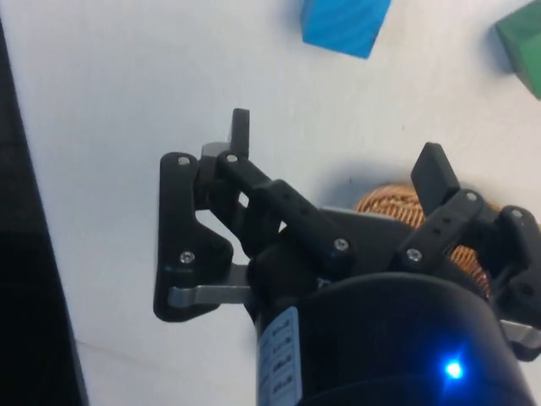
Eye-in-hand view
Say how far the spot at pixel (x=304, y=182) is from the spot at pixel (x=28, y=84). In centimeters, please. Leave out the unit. 25.2
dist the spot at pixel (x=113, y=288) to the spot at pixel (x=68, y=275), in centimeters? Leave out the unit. 4.9
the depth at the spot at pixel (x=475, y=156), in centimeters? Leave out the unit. 46.7
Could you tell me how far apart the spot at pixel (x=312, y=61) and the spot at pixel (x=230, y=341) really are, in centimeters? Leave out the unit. 36.3
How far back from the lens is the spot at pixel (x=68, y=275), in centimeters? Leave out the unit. 56.5
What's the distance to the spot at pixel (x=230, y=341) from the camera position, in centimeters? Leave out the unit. 63.1
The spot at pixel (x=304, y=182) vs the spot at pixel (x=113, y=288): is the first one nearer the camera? yes
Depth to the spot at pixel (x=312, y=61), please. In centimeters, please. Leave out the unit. 41.5
